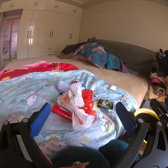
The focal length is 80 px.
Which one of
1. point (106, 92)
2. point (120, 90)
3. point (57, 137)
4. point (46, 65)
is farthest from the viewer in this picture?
point (46, 65)

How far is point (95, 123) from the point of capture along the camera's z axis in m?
0.274

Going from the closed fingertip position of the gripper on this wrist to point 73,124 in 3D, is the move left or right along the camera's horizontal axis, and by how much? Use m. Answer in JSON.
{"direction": "left", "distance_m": 0.025}

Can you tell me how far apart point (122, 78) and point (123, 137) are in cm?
79.2

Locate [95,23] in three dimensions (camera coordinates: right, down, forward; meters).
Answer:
(0.409, -2.128, 2.191)

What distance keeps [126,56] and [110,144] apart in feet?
5.791

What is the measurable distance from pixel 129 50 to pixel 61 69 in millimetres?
1546

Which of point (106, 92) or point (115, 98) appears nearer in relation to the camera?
point (115, 98)

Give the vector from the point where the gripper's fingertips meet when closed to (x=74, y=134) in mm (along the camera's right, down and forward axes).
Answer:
(-24, 125, 77)

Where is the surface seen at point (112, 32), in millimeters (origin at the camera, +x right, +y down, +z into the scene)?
(828, -1485, 1844)

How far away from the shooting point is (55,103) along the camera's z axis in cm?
33.6

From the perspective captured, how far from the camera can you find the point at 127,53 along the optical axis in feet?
4.901

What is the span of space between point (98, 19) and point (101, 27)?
1.163 ft

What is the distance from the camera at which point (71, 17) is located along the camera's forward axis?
90.72 inches

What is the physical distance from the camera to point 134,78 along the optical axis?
1001 millimetres

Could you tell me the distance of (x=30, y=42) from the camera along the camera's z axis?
1.860 m

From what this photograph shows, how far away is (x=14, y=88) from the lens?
0.336 metres

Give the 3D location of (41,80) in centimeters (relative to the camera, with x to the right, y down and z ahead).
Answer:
(-29.3, -2.4, 49.6)

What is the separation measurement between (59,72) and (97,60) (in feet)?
2.248

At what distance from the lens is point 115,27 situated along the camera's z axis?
1.728 m

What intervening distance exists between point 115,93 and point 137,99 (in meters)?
0.254

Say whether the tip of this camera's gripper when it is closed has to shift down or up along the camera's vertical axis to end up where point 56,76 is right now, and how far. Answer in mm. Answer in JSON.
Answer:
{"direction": "up", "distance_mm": 91}

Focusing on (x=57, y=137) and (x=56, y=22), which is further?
(x=56, y=22)

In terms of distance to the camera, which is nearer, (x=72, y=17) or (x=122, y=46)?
(x=122, y=46)

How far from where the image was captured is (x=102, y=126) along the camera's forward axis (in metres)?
0.271

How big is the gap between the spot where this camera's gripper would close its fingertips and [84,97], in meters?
0.181

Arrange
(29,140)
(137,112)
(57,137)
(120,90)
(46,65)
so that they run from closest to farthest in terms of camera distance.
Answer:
(29,140)
(57,137)
(137,112)
(120,90)
(46,65)
